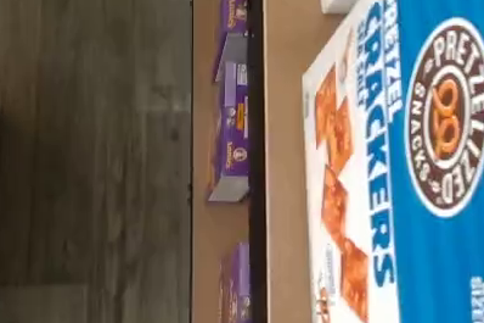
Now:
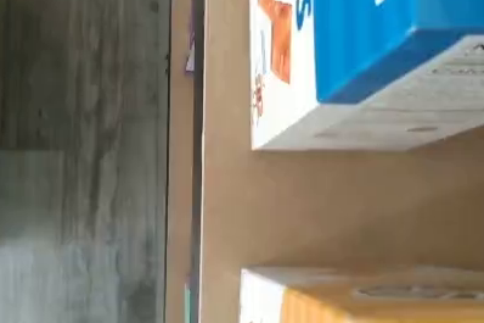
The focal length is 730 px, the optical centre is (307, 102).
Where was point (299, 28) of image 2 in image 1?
[379, 284]
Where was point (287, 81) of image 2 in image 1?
[364, 321]
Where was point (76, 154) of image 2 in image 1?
[99, 286]
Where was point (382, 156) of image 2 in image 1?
out of view
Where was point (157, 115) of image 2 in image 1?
[178, 243]
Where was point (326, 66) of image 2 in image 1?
out of view
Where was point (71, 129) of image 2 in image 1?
[95, 261]
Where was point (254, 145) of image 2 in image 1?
out of view
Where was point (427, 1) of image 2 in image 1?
out of view
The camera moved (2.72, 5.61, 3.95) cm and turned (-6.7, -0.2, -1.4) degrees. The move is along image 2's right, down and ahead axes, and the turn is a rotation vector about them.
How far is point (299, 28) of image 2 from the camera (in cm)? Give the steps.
In image 1: (379, 284)
Lens distortion: small
With the camera's turn undone = (379, 284) rotated by (6.7, 0.2, 1.4) degrees = (377, 197)
Shift in y = 197 - 28 = 169 px
Pixels from centre = 197 - 102 = 95 px
Depth = (focal length · move down - pixels from centre · move ahead) / shift = (730 · 5.61 - 95 · 3.95) / 169 = (4095.3 - 375.25) / 169 = 3720.05 / 169 = 22.0 cm
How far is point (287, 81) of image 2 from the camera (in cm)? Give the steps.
In image 1: (364, 321)
Lens distortion: small
With the camera's turn undone = (364, 321) rotated by (6.7, 0.2, 1.4) degrees = (361, 232)
Shift in y = 232 - 81 = 151 px
Pixels from centre = 232 - 102 = 130 px
Depth = (focal length · move down - pixels from centre · move ahead) / shift = (730 · 5.61 - 130 · 3.95) / 151 = (4095.3 - 513.5) / 151 = 3581.8 / 151 = 23.7 cm
